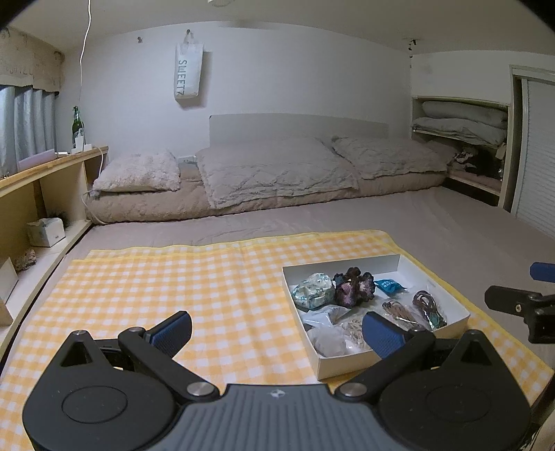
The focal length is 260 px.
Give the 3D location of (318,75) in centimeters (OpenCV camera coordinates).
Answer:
(23.2, -102.5, 122.2)

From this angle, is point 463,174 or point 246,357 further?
point 463,174

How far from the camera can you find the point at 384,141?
1.41m

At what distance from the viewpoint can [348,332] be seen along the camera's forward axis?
404 mm

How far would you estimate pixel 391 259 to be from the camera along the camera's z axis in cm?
60.6

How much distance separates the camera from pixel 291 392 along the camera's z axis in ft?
0.20

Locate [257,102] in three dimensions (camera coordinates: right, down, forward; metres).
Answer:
(-0.110, -0.801, 1.213)

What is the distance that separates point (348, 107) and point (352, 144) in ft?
0.90

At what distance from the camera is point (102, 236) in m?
0.79

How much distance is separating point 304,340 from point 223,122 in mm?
1195

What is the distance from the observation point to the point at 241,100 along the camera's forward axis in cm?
118.3

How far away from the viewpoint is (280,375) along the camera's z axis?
360 mm

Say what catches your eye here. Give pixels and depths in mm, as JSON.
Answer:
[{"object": "yellow checked cloth", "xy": [194, 288], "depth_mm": 573}]

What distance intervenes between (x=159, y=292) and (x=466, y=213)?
4.210 ft

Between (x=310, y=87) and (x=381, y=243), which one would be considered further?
(x=310, y=87)

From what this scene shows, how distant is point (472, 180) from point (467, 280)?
1.08 metres

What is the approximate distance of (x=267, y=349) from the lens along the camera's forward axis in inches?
16.16

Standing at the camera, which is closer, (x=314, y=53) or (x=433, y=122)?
(x=314, y=53)
